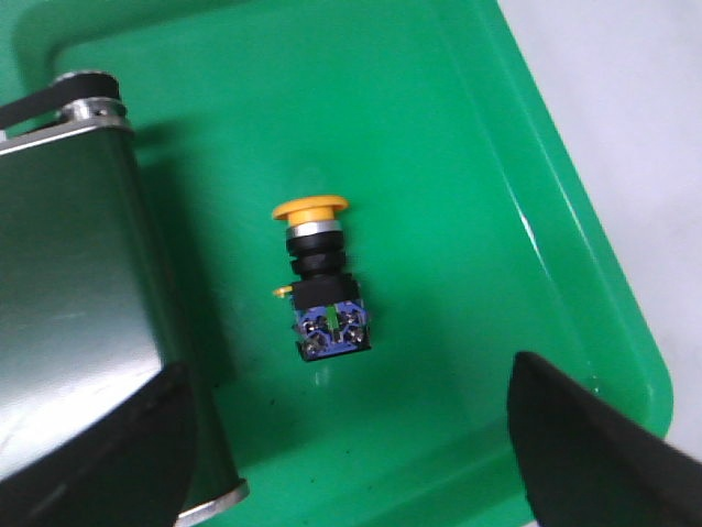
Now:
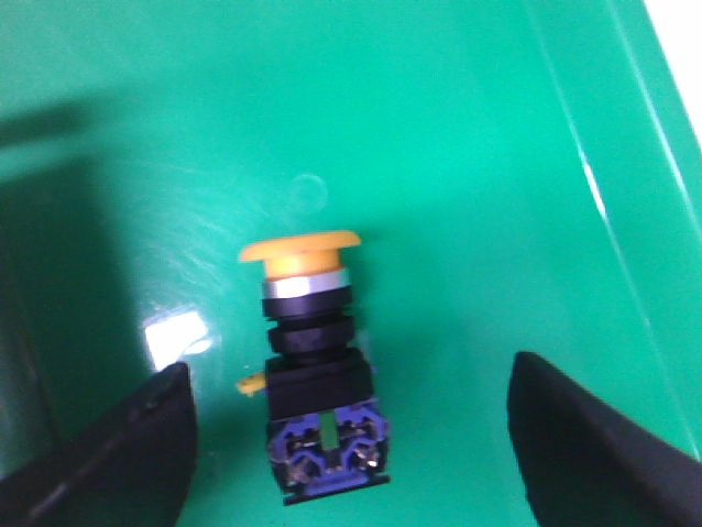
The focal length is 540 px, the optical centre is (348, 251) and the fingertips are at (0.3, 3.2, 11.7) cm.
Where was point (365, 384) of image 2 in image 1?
[354, 291]
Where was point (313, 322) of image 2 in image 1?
[319, 250]
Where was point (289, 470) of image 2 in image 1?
[308, 341]
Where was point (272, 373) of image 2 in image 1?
[295, 283]
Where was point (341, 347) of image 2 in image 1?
[338, 269]
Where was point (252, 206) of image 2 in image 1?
[278, 188]
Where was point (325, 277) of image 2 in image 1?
[326, 223]
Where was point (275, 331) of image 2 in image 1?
[295, 261]
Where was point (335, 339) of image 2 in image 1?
[333, 261]
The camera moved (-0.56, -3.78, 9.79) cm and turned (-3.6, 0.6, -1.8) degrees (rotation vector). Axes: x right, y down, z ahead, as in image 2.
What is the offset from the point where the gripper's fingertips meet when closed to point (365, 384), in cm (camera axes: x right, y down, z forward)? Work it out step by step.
Same point in image 1: (354, 291)
Lens distortion: small
With the camera's turn undone = (354, 291) rotated by (3.6, -0.6, 1.8) degrees = (348, 257)
Parallax in y = 257 - 384 = -127 px
Pixels from centre = 257 - 251 = 6 px
Depth = (focal length * move down - pixels from centre * move ahead) / parallax = (540 * (-3.78) - 6 * 9.79) / (-127) = (-2041.2 - 58.74) / (-127) = -2099.94 / (-127) = 16.5 cm
Right of the camera = (x - centre x) * depth / focal length = (365 - 348) * 16.5 / 540 = 0.5 cm
Down from the camera = (y - centre y) * depth / focal length = (384 - 251) * 16.5 / 540 = 4.1 cm
From the fingertips = (right, down, depth) - fingertips = (0.5, 4.1, 16.5) - (0.3, 3.2, 11.7) = (0.2, 0.9, 4.8) cm
Between the fingers? no
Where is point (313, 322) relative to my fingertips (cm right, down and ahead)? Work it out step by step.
Same point in image 1: (319, 250)
Lens distortion: small
With the camera's turn undone = (319, 250) rotated by (3.6, -0.6, 1.8) degrees = (314, 215)
Parallax in y = 215 - 322 = -107 px
Pixels from centre = 215 - 251 = -36 px
Depth = (focal length * move down - pixels from centre * move ahead) / parallax = (540 * (-3.78) - (-36) * 9.79) / (-107) = (-2041.2 - (-352.44)) / (-107) = -1688.76 / (-107) = 15.8 cm
Right of the camera = (x - centre x) * depth / focal length = (313 - 348) * 15.8 / 540 = -1.0 cm
Down from the camera = (y - centre y) * depth / focal length = (322 - 251) * 15.8 / 540 = 2.1 cm
From the fingertips = (right, down, depth) - fingertips = (-1.0, 2.1, 15.8) - (0.3, 3.2, 11.7) = (-1.3, -1.1, 4.1) cm
Between the fingers? no
